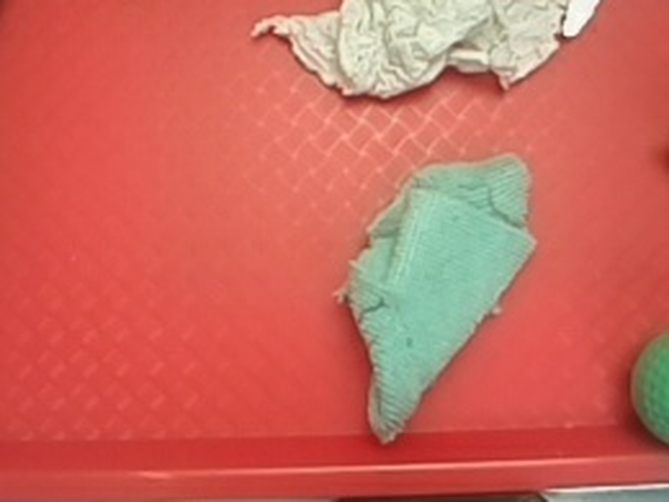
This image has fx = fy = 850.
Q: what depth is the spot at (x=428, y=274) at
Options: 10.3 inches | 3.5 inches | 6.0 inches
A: 10.3 inches
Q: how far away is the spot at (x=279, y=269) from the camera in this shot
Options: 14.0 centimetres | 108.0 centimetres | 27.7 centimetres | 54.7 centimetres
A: 27.7 centimetres
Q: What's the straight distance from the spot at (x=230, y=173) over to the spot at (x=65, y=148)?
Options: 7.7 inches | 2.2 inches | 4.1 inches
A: 2.2 inches
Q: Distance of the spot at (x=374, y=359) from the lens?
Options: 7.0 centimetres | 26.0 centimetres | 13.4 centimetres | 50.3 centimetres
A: 26.0 centimetres
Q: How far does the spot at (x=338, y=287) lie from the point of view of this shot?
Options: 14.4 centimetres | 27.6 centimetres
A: 27.6 centimetres
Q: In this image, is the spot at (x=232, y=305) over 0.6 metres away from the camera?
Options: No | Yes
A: No
